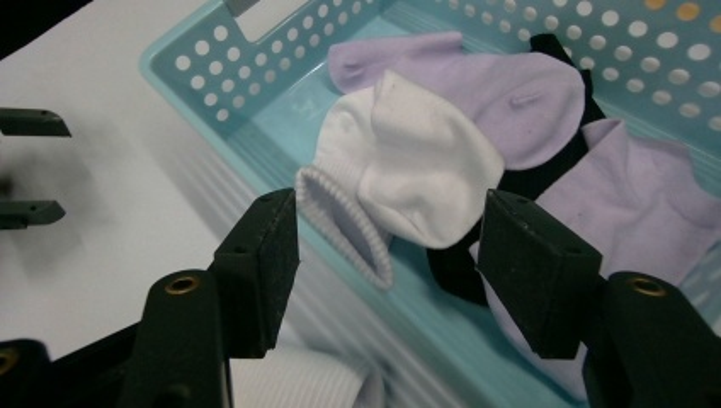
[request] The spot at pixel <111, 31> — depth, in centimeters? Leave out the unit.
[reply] 37
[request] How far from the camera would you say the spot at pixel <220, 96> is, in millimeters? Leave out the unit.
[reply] 253
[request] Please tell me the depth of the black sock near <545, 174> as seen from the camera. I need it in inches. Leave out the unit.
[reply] 8
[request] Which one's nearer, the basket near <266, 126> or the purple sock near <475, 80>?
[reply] purple sock
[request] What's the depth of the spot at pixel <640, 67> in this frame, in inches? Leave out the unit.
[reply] 8
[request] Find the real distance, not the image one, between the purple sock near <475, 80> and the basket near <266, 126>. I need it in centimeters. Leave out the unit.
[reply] 15
